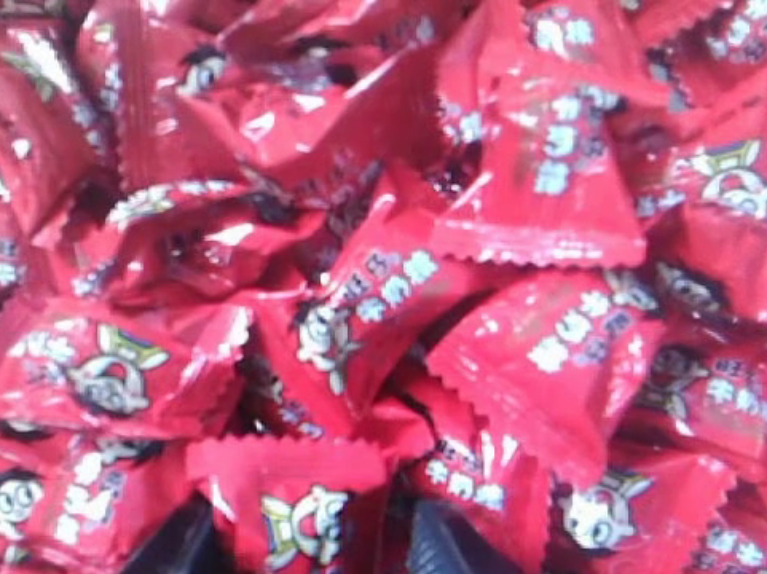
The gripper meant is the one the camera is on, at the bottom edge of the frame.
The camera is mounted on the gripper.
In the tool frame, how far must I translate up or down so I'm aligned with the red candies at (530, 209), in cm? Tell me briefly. You'd move 5.1 cm up.
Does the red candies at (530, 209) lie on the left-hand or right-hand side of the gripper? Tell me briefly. It's right for the red candies at (530, 209).
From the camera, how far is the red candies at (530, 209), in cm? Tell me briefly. It's 11.6 cm away.
